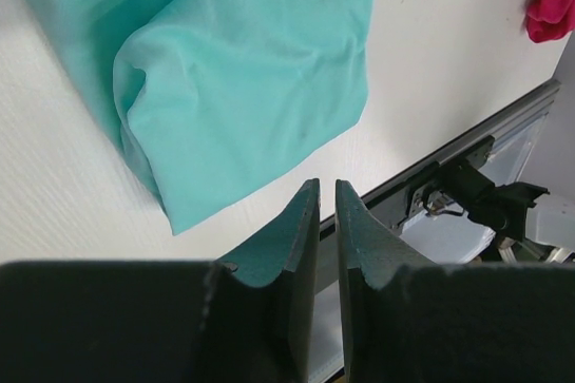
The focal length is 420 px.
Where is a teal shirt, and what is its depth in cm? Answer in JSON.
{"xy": [205, 15], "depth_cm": 22.3}
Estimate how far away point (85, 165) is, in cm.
27.0
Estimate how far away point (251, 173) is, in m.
0.32
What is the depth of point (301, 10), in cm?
26.3
